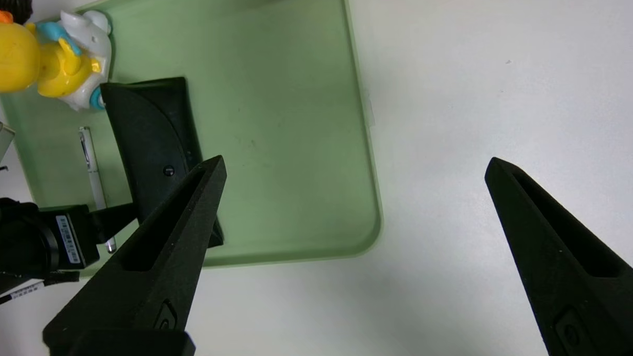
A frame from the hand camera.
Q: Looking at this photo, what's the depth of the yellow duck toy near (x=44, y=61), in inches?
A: Approximately 11.2 inches.
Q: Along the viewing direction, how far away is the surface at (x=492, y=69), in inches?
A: Approximately 10.1 inches.
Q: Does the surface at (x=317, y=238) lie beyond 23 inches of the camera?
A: No.
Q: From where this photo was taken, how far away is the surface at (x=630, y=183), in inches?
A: Approximately 9.7 inches.
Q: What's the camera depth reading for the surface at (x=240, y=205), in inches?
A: Approximately 13.0 inches.
